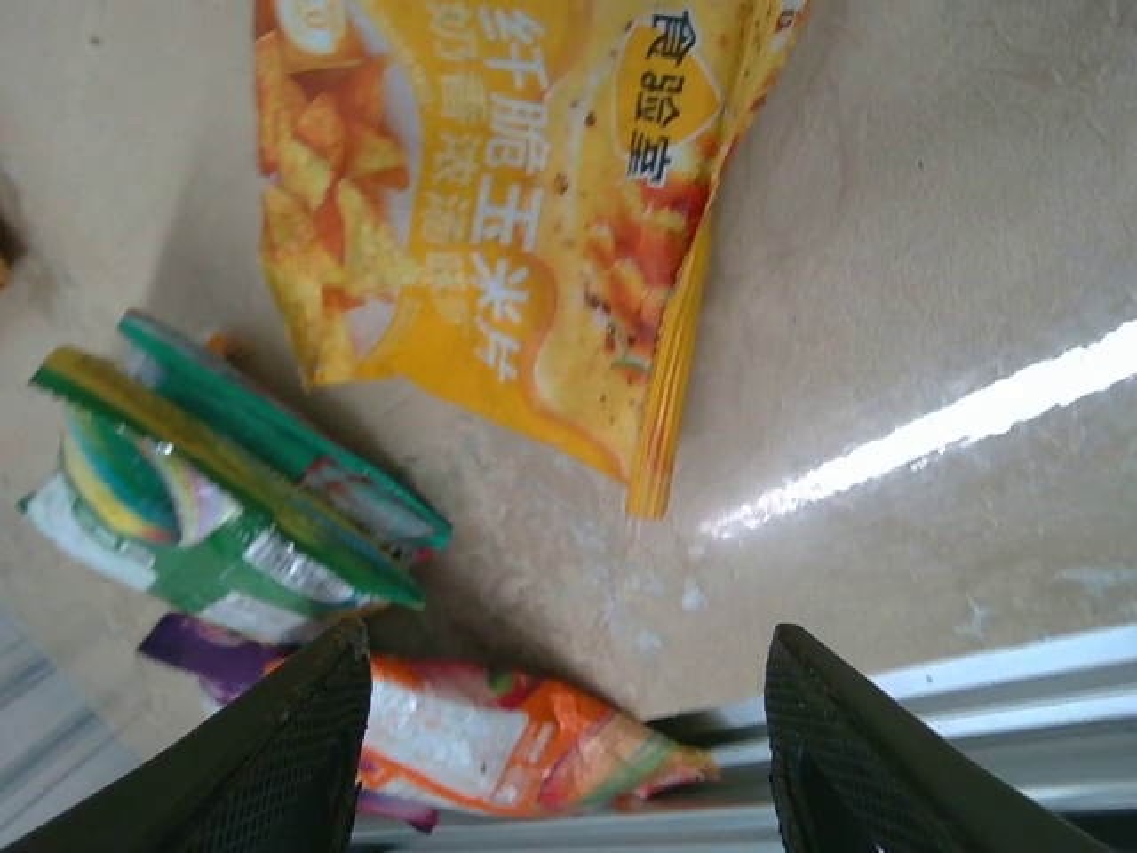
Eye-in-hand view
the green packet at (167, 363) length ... 13.5 centimeters
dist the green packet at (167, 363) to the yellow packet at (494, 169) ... 14.2 centimeters
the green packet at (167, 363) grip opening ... 1.9 centimeters
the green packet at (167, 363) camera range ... 23.5 centimeters
